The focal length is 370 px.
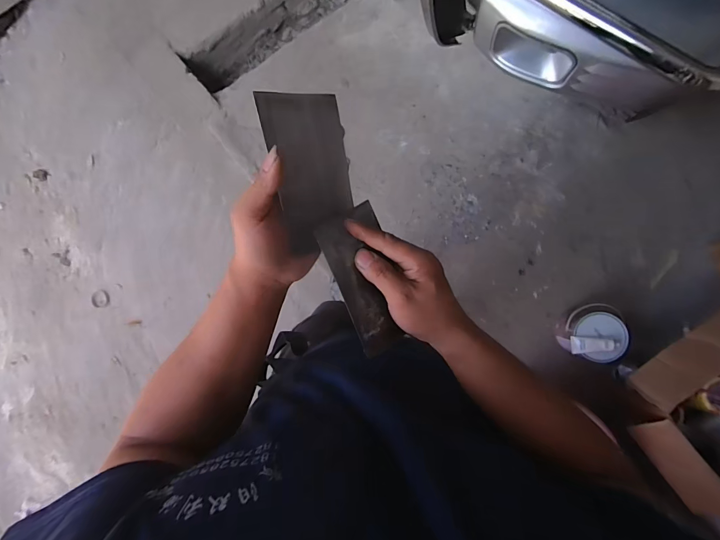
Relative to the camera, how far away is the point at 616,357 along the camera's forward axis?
1234 millimetres

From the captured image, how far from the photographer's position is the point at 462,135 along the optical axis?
4.753 feet

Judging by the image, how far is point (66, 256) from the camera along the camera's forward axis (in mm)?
1953

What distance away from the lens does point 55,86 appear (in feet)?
6.46

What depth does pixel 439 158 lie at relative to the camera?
4.836ft

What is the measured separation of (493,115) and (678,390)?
1083 millimetres

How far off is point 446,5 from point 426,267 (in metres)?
0.76

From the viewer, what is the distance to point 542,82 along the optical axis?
805mm

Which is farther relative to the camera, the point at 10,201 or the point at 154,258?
the point at 10,201

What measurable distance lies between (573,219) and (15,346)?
286.9 cm

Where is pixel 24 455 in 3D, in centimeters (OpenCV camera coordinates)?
(-174.3, 96.5, 190.1)

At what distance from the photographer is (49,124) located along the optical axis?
2.01 metres

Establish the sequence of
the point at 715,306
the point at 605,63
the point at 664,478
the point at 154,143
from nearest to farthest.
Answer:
the point at 605,63
the point at 664,478
the point at 715,306
the point at 154,143

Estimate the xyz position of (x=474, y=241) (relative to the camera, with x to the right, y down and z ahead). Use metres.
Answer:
(0.450, -0.111, 1.437)

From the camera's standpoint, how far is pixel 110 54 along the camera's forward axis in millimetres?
1785

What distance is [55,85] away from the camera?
197.0 centimetres

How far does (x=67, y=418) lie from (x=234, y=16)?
2.18 m

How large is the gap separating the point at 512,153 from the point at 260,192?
1.42 m

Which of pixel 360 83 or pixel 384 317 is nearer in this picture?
pixel 384 317

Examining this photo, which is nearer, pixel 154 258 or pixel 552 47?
pixel 552 47

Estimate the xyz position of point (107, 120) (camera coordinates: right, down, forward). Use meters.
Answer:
(-1.279, -0.755, 1.849)

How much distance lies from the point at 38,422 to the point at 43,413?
2.19 inches

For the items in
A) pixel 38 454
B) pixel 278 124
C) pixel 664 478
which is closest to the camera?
pixel 278 124
